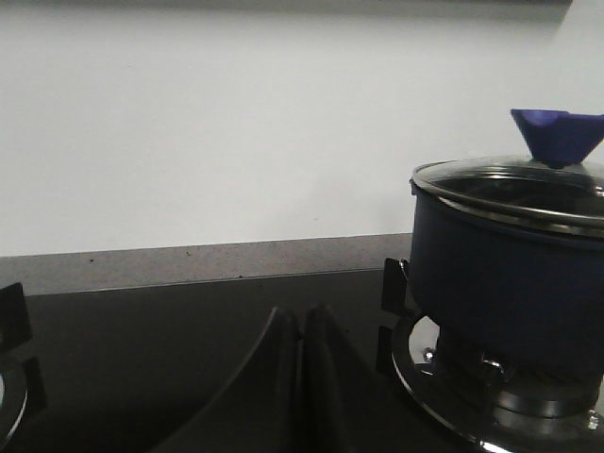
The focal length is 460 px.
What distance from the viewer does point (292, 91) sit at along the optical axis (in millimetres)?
515

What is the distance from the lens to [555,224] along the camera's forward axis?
0.233 meters

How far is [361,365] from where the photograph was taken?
7.9 centimetres

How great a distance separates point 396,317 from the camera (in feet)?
1.368

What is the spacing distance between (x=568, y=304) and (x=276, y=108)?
0.359 m

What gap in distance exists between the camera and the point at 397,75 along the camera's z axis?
53.3 centimetres

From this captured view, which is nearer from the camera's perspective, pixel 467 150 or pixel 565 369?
pixel 565 369

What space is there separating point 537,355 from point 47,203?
0.478 m

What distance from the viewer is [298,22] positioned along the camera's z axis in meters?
0.493

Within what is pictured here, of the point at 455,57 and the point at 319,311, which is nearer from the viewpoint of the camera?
the point at 319,311

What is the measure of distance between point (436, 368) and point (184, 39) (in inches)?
15.16

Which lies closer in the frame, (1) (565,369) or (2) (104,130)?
(1) (565,369)

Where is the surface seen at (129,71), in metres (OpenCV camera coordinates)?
(-0.175, -0.138, 0.474)

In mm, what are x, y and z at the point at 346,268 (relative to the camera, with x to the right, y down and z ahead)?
(48, 66, 507)

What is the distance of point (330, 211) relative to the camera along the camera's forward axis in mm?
575

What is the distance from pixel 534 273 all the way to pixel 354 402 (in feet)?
0.695

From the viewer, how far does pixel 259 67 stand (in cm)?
50.0

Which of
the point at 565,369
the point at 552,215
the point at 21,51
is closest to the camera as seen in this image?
the point at 552,215

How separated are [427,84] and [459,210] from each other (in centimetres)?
32.0

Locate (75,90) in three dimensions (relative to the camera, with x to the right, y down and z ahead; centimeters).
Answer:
(-22.7, -11.7, 46.9)

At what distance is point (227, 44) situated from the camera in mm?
486

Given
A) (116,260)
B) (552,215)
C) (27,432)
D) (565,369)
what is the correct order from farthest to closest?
(116,260) > (27,432) > (565,369) > (552,215)

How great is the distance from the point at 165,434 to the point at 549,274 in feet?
0.803
